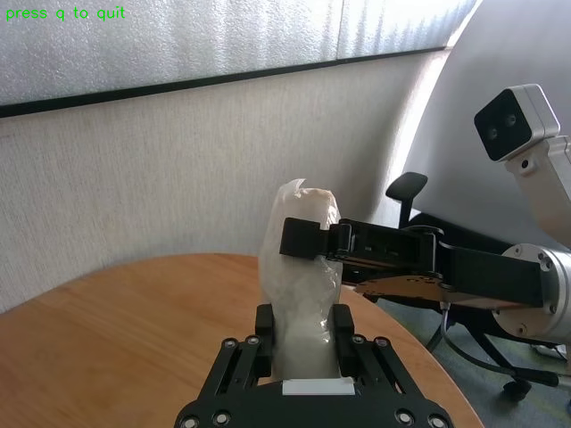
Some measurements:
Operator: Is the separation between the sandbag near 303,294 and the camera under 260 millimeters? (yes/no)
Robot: Yes
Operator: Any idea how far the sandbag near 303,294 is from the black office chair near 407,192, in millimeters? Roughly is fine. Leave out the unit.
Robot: 1042
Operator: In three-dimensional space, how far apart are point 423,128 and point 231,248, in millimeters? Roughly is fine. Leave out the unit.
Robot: 879
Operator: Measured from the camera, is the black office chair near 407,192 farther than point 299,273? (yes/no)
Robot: Yes
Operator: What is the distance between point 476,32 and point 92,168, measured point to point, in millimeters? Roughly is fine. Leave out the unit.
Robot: 1145
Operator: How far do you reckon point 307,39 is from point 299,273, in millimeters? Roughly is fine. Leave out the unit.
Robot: 590
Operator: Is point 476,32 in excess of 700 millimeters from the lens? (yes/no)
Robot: Yes
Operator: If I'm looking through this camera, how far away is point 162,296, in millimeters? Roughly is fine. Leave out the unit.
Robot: 472
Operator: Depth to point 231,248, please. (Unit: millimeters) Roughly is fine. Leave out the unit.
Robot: 747
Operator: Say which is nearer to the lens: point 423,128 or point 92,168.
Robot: point 92,168
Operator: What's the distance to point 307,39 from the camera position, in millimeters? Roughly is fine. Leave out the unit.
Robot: 635
